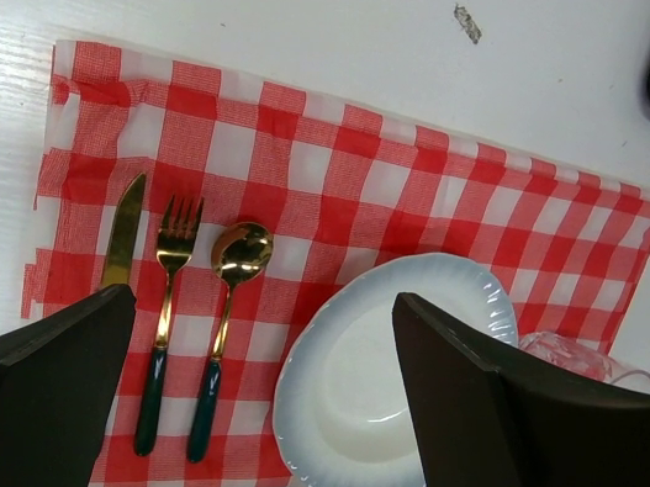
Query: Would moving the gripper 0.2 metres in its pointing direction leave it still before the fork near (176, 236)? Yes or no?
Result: no
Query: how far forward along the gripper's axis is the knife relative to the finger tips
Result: roughly 0.118 metres
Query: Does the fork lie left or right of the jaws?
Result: left
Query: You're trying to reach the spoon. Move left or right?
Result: left
